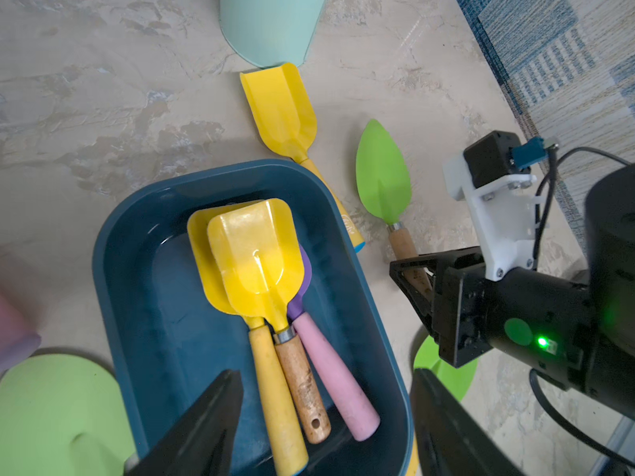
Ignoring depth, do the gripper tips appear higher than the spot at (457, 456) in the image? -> Yes.
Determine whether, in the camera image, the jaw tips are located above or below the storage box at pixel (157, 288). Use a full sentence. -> The jaw tips appear below the storage box at pixel (157, 288) in the camera image.
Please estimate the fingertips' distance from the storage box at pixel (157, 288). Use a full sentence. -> Distance from the claw tips to the storage box at pixel (157, 288) is estimated at 17.9 centimeters.
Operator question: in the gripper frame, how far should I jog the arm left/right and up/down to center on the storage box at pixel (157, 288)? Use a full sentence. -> In gripper coordinates, pointing the fingers straight at the storage box at pixel (157, 288) calls for a shift of 13.6 centimeters left and 4.6 centimeters down.
